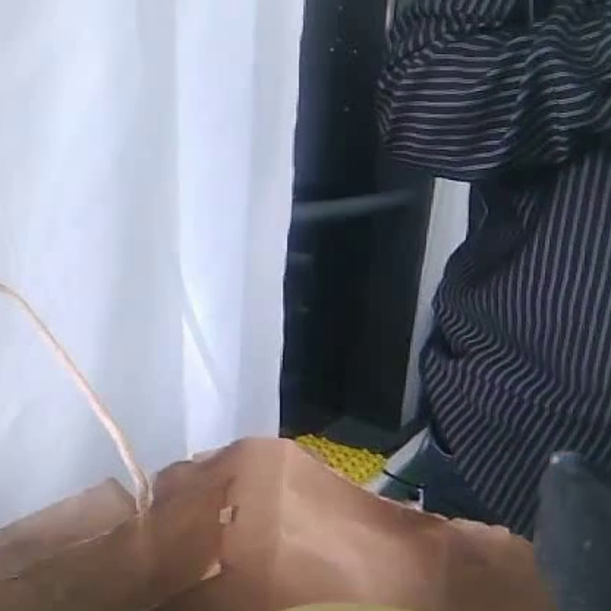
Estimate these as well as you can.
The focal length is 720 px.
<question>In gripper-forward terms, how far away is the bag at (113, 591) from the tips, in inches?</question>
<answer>3.7 in.</answer>
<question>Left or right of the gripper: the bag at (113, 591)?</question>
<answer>From what I can see, left.</answer>
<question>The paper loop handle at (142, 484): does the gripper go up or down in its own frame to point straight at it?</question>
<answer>It's down in the gripper's frame.</answer>
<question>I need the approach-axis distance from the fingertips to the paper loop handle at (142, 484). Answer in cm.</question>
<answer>Looks like 10.4 cm.</answer>
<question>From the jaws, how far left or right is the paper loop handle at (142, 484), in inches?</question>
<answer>1.5 in left, roughly.</answer>
